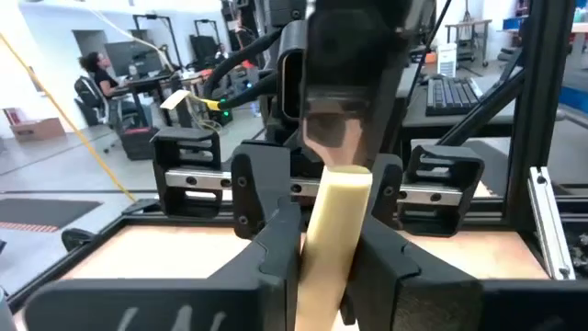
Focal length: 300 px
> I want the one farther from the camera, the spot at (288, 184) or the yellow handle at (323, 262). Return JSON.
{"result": "spot at (288, 184)"}
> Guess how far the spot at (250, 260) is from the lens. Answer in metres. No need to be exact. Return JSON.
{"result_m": 0.06}
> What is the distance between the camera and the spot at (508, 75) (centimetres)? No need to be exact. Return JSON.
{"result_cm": 36}
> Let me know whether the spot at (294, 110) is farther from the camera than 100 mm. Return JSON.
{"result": true}
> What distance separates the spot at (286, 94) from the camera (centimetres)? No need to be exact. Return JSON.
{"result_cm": 18}
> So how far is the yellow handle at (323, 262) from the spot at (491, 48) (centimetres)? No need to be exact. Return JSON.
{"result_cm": 556}
